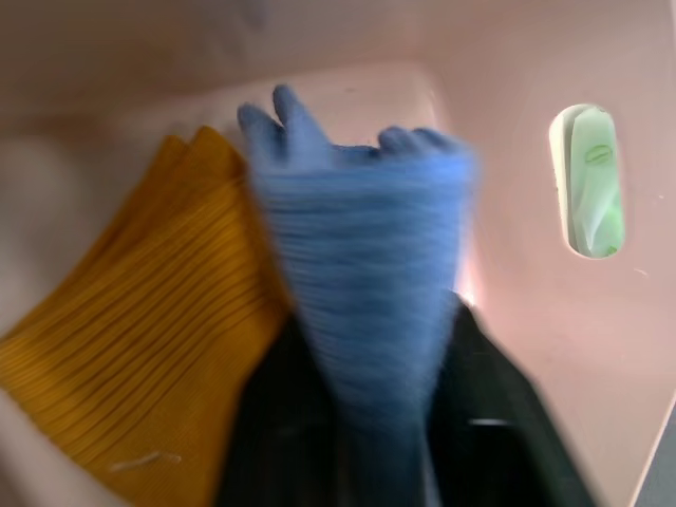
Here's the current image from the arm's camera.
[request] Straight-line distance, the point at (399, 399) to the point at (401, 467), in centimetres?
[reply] Estimated: 1.1 cm.
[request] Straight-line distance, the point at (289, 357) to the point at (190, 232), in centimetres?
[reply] Estimated: 6.0 cm.
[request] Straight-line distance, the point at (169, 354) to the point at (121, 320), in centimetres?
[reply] Estimated: 1.4 cm.
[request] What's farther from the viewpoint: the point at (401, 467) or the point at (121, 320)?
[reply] The point at (121, 320) is the more distant one.
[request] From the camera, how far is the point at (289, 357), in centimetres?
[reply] That's 6.1 cm.
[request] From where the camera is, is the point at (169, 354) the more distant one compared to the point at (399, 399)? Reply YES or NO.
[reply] YES
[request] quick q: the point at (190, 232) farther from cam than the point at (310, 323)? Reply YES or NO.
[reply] YES
